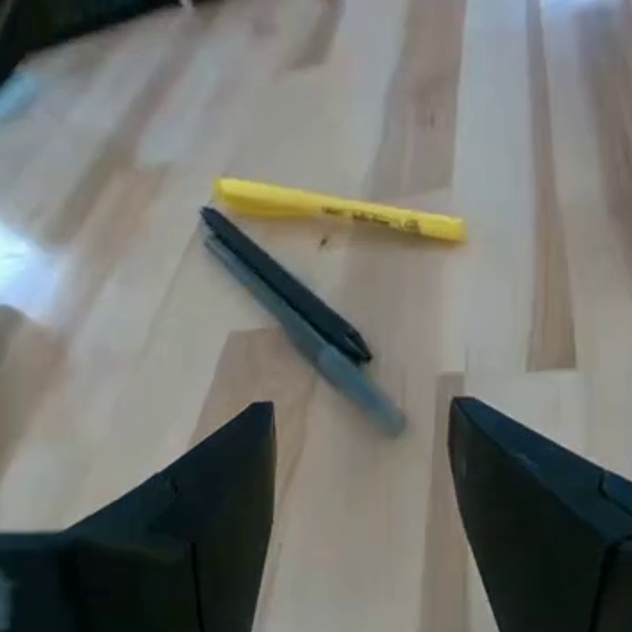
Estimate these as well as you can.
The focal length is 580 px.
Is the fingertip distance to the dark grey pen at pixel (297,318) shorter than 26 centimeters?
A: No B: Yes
B

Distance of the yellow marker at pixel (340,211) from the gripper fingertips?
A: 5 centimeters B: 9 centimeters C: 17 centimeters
C

